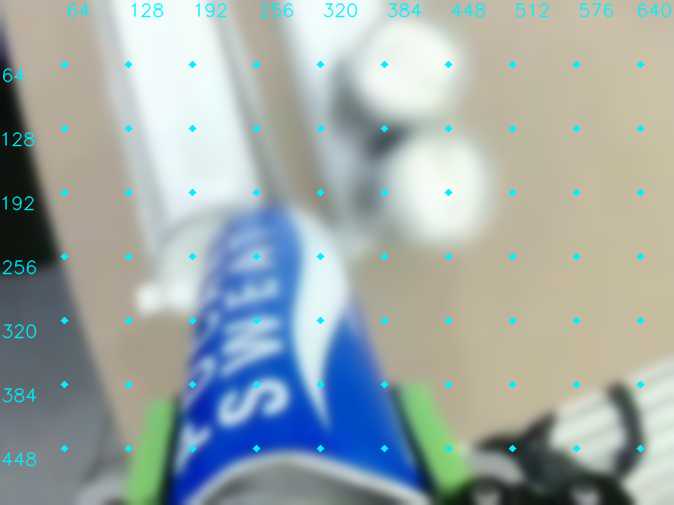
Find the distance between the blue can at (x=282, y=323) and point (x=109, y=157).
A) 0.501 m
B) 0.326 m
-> B) 0.326 m
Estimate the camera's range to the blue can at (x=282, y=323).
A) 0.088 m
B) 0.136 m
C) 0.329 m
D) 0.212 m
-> B) 0.136 m
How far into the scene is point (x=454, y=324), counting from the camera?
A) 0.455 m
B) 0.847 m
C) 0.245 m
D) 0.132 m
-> A) 0.455 m
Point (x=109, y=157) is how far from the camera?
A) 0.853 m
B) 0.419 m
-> B) 0.419 m
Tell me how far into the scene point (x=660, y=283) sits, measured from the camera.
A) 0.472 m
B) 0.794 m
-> A) 0.472 m
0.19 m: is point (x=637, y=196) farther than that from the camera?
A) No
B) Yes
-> B) Yes
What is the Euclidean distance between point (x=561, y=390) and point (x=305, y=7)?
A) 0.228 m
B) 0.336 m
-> B) 0.336 m
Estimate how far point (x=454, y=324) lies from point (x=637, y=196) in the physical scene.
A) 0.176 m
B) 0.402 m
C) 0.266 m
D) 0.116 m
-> A) 0.176 m
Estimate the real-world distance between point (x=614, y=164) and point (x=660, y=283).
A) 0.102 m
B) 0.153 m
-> A) 0.102 m
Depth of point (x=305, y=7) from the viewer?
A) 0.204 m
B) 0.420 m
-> B) 0.420 m
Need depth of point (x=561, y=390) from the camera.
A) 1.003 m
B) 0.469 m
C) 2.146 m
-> B) 0.469 m
